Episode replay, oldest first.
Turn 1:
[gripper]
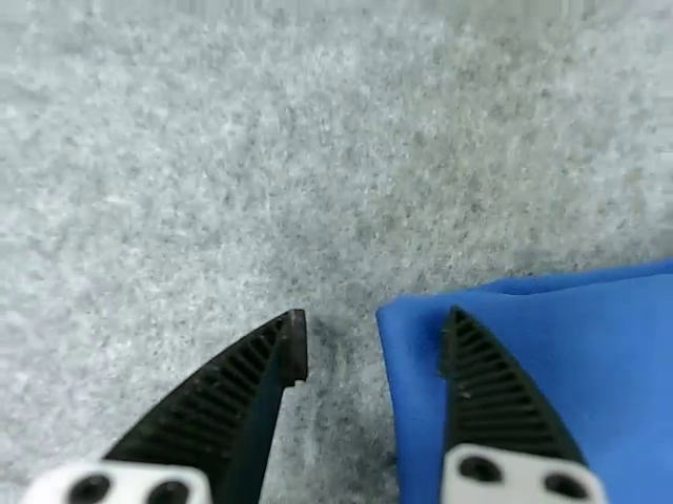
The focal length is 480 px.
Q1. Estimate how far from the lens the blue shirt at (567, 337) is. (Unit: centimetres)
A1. 12.7 cm.

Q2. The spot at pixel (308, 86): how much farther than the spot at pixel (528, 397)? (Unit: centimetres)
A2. 3.6 cm.

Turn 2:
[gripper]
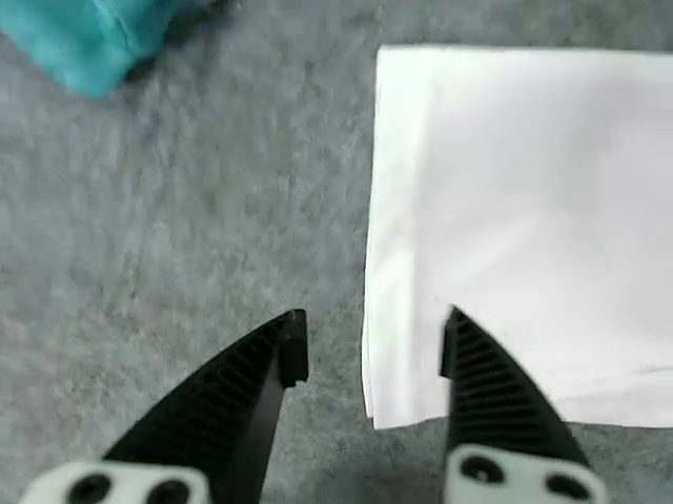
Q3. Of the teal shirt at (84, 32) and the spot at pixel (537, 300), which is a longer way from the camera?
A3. The spot at pixel (537, 300).

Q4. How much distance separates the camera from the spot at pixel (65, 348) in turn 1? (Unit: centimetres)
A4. 12.6 cm.

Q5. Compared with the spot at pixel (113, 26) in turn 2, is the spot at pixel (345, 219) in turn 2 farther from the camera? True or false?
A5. True.

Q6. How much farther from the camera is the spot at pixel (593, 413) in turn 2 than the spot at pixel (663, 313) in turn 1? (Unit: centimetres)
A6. 8.6 cm.

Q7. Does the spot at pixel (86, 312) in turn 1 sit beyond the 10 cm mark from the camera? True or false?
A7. True.

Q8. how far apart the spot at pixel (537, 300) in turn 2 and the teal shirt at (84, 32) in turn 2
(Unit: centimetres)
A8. 18.2 cm.

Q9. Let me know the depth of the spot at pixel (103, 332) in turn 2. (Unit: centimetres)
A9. 19.6 cm.

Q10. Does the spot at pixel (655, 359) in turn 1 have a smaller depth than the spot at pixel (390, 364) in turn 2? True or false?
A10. True.

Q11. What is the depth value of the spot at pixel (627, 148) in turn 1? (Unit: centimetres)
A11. 13.9 cm.

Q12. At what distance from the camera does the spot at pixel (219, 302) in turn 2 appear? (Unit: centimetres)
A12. 19.0 cm.

